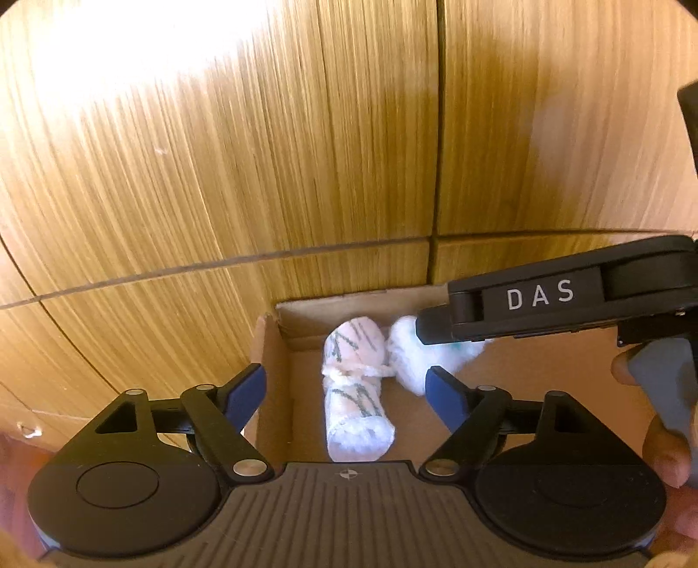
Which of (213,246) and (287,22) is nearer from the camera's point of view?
(287,22)

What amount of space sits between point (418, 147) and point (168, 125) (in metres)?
0.152

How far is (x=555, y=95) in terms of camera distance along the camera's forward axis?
15.0cm

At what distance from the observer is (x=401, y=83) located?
0.152 metres

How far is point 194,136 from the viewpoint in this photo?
0.160 meters

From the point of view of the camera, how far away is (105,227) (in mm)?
186

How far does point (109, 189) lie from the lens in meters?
0.167

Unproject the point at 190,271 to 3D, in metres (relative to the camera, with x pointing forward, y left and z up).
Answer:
(0.225, 0.123, 0.018)

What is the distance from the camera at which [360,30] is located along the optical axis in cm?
12.9

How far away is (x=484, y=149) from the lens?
0.596 feet

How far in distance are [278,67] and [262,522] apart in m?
0.190

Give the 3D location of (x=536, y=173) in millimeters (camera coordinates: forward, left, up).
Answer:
(193, -131, 86)

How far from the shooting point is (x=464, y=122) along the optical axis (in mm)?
170

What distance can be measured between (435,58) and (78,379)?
512 mm

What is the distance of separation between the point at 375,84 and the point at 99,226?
21.3cm

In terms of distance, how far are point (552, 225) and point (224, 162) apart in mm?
246

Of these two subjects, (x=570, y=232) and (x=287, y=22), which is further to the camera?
(x=570, y=232)

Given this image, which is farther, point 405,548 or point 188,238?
point 188,238

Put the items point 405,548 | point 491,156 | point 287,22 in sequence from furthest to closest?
point 491,156 → point 287,22 → point 405,548

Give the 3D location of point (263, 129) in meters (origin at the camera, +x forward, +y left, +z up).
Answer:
(0.166, 0.052, 0.095)

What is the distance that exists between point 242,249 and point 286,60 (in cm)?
13.1

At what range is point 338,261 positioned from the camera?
0.777 ft

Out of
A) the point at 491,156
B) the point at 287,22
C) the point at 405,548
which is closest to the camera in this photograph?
the point at 405,548
